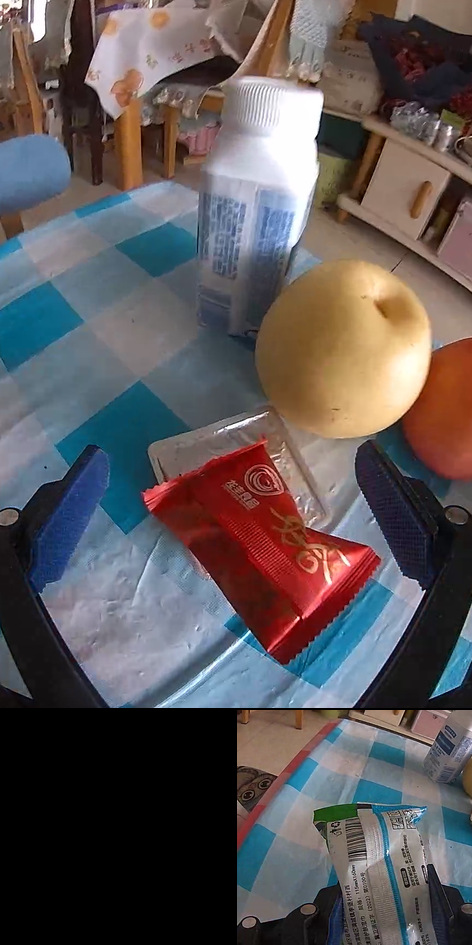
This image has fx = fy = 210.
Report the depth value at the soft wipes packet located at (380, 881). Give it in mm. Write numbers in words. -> Ninety-nine millimetres.
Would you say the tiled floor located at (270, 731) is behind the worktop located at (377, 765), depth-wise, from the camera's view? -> Yes.
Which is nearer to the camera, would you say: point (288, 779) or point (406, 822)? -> Point (406, 822).
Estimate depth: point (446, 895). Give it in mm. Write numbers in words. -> Eighty-two millimetres.
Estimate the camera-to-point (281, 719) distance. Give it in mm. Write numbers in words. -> One thousand two hundred twenty-one millimetres.
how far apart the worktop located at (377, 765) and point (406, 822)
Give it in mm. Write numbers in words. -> One hundred eighty-four millimetres.
